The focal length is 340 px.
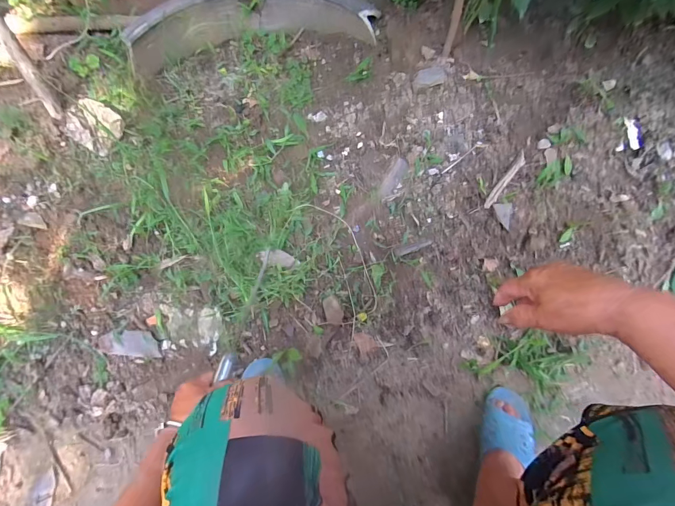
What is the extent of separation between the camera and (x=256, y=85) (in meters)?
0.876

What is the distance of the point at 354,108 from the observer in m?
0.786

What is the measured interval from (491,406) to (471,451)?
0.284 ft

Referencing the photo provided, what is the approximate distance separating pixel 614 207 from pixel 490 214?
277 millimetres

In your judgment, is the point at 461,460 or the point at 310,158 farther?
the point at 310,158

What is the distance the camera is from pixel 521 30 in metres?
0.778

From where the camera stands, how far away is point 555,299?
32.6 cm

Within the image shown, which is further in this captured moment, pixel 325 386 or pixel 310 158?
pixel 310 158

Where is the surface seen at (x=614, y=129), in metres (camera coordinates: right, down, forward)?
(0.568, -0.253, 0.707)

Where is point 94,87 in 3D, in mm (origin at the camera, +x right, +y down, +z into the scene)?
(-560, -383, 795)

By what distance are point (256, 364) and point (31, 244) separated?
1.638 feet

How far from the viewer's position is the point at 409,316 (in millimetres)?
697

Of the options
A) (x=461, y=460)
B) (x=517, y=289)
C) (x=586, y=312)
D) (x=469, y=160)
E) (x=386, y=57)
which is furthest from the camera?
(x=386, y=57)

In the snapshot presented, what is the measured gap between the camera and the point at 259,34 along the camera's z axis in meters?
0.940

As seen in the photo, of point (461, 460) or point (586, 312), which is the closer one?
point (586, 312)

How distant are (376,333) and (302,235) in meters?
0.246

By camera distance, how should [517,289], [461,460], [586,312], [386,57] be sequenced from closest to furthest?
[586,312] < [517,289] < [461,460] < [386,57]

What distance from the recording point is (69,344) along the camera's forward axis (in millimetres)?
644

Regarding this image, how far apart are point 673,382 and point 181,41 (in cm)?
112.1

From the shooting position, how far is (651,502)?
0.815ft

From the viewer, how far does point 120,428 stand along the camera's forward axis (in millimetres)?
625

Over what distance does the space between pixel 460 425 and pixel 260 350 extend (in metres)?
0.393

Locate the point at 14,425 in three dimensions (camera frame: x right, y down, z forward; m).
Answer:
(-0.586, 0.313, 0.626)
